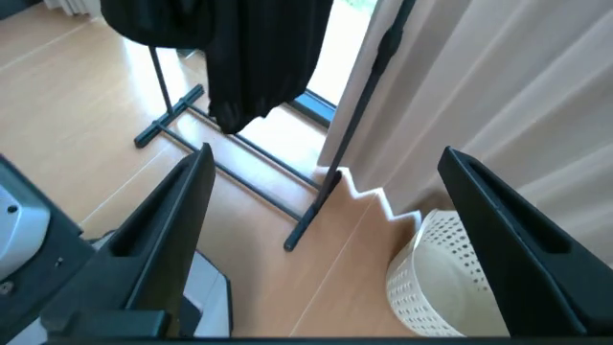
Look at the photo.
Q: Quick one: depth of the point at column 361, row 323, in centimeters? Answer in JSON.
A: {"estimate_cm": 105.1}
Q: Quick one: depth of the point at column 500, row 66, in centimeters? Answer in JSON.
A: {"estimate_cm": 68.0}
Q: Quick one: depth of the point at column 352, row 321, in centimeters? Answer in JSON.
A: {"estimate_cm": 105.1}
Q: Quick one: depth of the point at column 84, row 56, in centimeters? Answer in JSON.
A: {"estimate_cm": 137.0}
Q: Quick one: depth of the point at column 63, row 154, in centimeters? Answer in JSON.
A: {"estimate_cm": 113.8}
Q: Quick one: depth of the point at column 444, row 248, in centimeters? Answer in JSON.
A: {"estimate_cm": 116.3}
